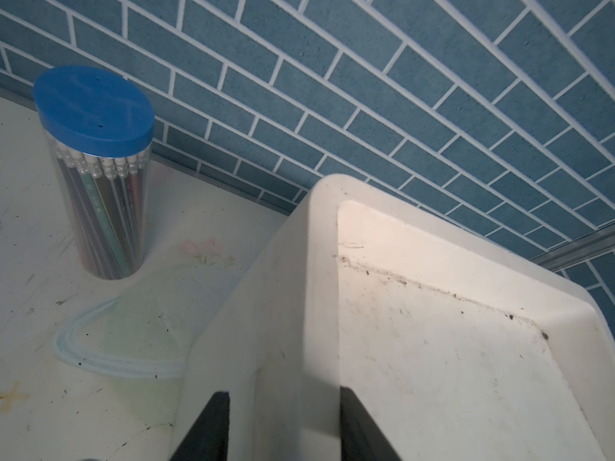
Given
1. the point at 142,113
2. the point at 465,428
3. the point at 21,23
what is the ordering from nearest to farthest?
the point at 465,428, the point at 142,113, the point at 21,23

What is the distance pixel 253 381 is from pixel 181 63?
38.3 cm

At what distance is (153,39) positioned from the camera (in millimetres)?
318

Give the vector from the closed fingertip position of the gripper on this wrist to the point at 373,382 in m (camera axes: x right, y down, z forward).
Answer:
(0.042, 0.016, 0.039)

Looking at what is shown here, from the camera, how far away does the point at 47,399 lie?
8.21 inches

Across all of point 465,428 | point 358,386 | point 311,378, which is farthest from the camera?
point 465,428

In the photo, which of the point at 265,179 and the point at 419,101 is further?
the point at 265,179

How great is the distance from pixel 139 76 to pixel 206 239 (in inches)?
9.03

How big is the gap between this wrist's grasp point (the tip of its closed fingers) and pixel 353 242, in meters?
0.085

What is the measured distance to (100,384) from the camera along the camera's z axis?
0.769 feet

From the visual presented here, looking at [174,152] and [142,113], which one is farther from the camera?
[174,152]

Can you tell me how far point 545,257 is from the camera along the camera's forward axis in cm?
62.9

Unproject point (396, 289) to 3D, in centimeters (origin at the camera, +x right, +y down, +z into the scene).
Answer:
(5.7, 3.7, 17.5)

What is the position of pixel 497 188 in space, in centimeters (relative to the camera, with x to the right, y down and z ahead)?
(32.6, -6.6, 49.2)

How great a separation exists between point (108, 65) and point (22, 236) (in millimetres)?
233

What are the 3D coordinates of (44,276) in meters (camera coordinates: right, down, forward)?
(-0.290, 0.046, 0.254)

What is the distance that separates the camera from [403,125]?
0.403 meters

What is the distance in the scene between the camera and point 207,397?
150 mm

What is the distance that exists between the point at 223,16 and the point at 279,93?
0.100 meters

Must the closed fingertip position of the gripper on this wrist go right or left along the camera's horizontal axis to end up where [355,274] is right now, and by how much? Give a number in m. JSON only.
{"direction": "right", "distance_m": 0.038}

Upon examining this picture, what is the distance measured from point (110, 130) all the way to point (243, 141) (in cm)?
26.7

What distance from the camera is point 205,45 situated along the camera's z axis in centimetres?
32.4

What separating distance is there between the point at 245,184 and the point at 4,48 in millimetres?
358

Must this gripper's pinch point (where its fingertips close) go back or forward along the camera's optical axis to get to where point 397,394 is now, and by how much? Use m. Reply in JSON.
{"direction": "forward", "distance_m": 0.045}

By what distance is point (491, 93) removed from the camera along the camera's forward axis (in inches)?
14.67

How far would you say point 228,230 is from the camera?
16.22 inches

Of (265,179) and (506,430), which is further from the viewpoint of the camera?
(265,179)
